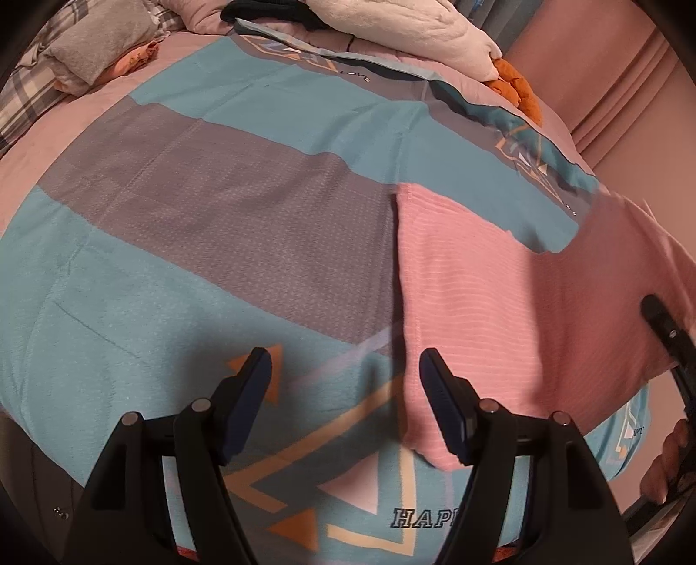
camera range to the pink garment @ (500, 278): 22.7cm
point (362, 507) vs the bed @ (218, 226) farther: The bed @ (218, 226)
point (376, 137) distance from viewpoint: 28.4cm
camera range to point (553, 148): 44.4cm
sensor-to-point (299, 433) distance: 13.3cm
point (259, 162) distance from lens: 21.5cm
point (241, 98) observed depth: 25.4cm
